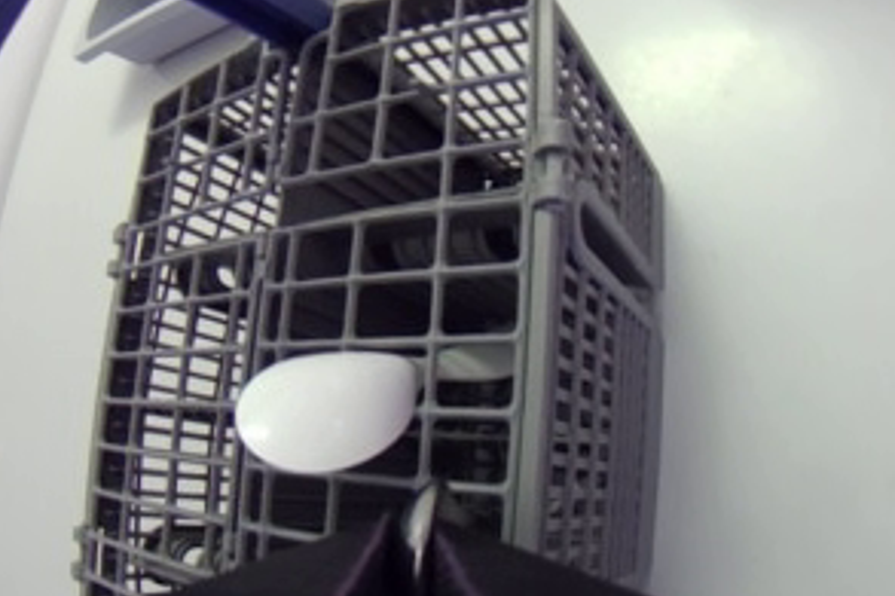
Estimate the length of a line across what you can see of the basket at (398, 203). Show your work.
Physical size ~ 17.4 cm
Edge pixels: (118, 298), (658, 276)
Apparent size = sqrt((658 - 118)**2 + (298 - 276)**2) = 540 px
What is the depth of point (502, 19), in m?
0.148
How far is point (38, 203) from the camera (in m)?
0.536
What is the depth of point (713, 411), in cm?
21.7
